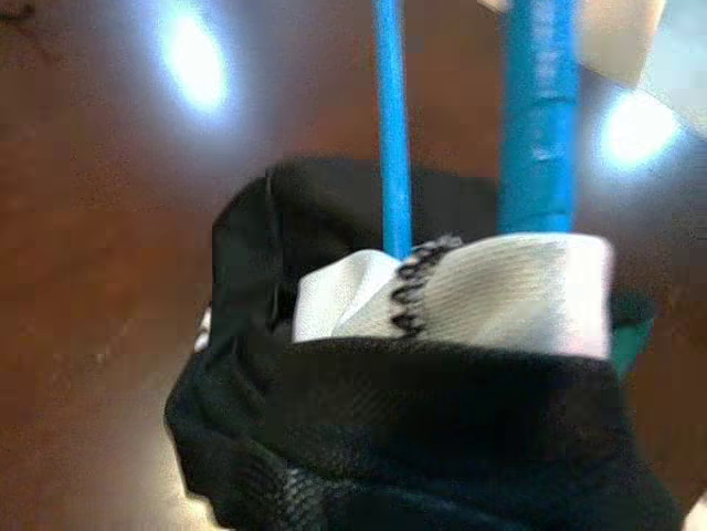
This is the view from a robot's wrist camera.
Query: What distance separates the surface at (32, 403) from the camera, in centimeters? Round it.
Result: 25 cm.
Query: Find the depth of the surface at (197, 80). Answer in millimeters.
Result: 387 mm.
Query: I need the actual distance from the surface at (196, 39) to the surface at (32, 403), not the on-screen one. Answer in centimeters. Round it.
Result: 33 cm.
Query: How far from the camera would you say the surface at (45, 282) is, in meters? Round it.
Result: 0.28 m.
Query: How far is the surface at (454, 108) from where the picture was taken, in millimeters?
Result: 405 mm.
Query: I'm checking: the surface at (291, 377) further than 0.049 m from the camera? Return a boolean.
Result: True
